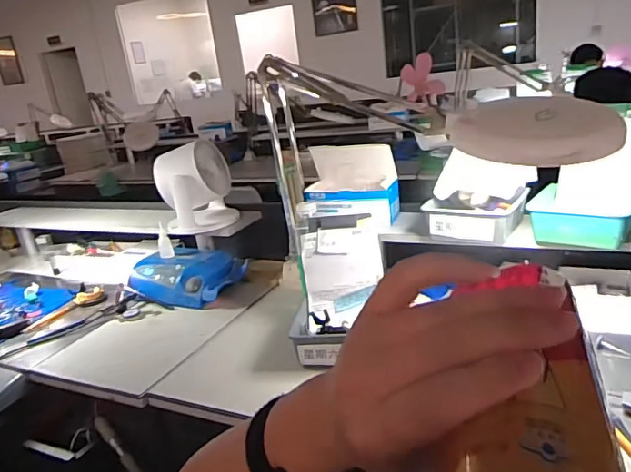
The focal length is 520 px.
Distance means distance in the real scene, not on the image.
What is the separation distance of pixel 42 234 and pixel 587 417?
1738mm

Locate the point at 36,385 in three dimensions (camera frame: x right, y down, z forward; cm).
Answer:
(-51.2, 27.5, 94.7)

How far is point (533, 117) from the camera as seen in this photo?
0.711 m

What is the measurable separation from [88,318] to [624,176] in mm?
1128

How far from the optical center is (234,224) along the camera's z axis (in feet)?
4.157

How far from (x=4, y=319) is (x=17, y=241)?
2.153 ft

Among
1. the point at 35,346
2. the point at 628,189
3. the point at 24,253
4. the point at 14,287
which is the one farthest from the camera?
the point at 24,253

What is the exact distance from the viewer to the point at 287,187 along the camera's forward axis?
112.9 cm

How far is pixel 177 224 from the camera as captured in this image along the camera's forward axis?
1.215 meters

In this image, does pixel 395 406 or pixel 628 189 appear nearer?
pixel 395 406

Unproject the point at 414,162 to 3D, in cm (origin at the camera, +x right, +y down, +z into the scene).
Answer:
(43.7, -32.8, 228.1)

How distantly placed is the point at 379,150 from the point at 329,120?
1.644m

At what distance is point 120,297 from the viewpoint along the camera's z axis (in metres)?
1.213

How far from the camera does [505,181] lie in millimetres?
1000

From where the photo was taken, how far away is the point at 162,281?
3.867ft

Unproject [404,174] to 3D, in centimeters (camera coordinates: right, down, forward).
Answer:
(38.7, -26.8, 225.0)

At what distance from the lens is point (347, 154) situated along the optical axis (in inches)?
45.25

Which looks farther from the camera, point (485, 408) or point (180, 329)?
point (180, 329)

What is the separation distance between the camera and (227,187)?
4.172 ft

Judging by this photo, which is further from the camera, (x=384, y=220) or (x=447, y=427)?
(x=384, y=220)

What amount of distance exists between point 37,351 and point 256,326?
437mm

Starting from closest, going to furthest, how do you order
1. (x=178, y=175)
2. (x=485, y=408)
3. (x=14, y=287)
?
(x=485, y=408) → (x=178, y=175) → (x=14, y=287)

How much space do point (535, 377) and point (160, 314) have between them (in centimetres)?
102.6
